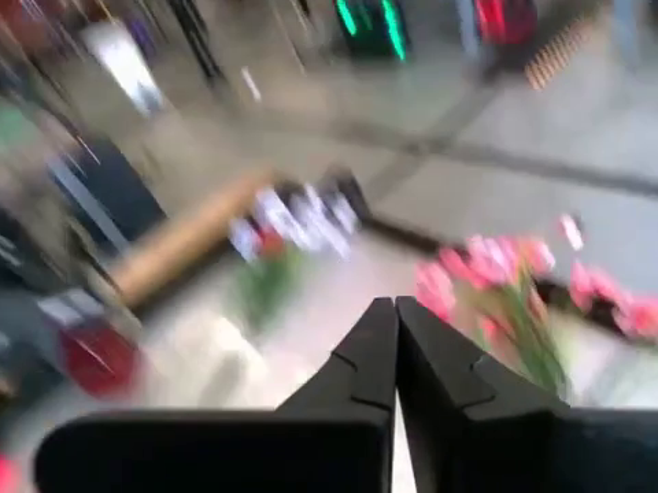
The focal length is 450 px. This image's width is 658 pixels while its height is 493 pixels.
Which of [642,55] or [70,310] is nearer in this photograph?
[70,310]

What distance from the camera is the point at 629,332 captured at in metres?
0.342

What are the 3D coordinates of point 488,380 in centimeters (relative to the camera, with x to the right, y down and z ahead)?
(2.3, 1.9, 6.4)

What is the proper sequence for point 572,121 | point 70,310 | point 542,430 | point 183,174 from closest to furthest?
point 542,430 → point 70,310 → point 572,121 → point 183,174

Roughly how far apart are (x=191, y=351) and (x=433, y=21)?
3.262m

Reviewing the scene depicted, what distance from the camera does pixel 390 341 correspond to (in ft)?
0.255

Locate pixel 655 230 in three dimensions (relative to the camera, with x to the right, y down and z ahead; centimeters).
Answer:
(105.6, -5.1, 137.1)

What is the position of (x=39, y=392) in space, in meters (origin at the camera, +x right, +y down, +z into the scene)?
(-0.348, 0.175, 0.546)

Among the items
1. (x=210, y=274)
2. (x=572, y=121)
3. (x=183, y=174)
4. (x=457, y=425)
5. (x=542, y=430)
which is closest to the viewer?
(x=542, y=430)

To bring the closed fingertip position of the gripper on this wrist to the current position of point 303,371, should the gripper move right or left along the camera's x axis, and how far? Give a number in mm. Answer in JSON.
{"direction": "left", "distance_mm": 40}

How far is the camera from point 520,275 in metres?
0.395

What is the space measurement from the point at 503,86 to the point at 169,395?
2.432 m

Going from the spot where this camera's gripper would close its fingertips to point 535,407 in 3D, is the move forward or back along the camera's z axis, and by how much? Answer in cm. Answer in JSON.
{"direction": "back", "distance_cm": 5.3}

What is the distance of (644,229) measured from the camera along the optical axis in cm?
139.2

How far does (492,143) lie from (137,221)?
190.8 centimetres

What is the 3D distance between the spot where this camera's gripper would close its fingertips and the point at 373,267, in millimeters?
403

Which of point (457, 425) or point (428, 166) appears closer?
point (457, 425)

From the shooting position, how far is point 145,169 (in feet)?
10.682

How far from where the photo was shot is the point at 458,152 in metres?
2.068

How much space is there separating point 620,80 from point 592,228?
1064 millimetres

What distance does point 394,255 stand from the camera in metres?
0.511

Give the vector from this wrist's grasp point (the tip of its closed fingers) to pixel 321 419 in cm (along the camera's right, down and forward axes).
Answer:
(-1.6, -0.4, -7.4)

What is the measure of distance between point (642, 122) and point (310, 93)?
2154 millimetres

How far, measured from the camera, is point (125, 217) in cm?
243.4

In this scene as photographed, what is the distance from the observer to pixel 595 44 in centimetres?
236.8

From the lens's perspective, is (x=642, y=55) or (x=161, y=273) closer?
(x=161, y=273)

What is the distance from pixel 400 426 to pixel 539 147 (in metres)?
1.853
